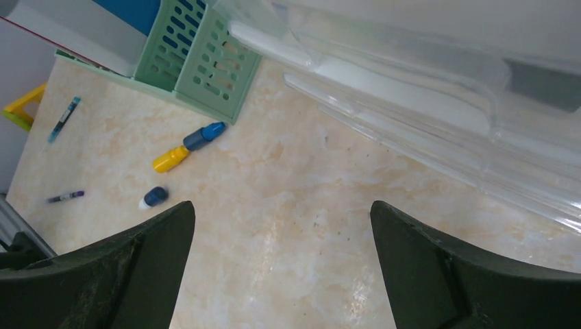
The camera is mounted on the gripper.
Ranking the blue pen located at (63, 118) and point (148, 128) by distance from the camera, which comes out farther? the blue pen located at (63, 118)
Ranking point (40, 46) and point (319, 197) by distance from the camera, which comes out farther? point (40, 46)
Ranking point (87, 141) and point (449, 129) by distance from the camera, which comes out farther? point (87, 141)
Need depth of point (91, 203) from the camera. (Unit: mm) 482 mm
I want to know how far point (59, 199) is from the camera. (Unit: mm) 532 mm
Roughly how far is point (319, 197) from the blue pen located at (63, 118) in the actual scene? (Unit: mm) 586 mm
